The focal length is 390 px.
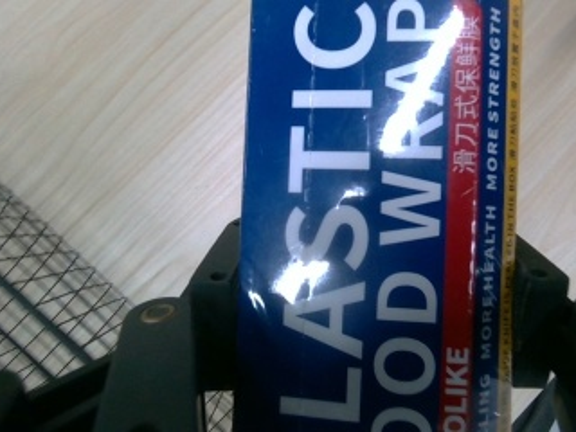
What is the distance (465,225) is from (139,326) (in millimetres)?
58

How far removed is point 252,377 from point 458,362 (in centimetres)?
3.7

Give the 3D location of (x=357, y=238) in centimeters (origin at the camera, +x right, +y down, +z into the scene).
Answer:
(1.2, 0.4, 6.9)

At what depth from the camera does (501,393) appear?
0.212 feet

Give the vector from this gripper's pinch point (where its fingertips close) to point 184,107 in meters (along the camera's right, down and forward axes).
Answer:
(-0.092, -0.084, 0.168)

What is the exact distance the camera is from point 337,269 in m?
0.070

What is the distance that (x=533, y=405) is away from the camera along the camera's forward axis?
0.336m

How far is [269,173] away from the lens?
73 mm

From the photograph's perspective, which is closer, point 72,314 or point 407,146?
point 407,146

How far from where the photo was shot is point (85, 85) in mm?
283

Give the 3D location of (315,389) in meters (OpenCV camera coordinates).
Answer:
(0.005, 0.031, 0.070)

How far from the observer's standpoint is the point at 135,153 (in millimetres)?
282

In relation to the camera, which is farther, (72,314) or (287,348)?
(72,314)

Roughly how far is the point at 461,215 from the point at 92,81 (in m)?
0.288

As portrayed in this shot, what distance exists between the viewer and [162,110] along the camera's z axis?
28.1cm

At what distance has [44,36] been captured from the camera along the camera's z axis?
284 millimetres

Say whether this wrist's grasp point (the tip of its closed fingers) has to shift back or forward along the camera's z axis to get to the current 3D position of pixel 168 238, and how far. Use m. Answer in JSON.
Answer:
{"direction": "forward", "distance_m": 0.169}

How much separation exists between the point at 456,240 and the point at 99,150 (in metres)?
0.274

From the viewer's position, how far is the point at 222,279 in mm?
78

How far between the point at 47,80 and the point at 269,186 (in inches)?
11.01

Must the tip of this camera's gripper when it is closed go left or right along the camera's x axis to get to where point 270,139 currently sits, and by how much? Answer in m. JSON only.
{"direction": "left", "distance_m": 0.023}

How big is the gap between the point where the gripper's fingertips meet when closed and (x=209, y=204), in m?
0.184

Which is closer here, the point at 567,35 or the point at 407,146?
the point at 407,146

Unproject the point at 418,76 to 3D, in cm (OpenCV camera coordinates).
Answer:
(2.3, -2.5, 6.7)
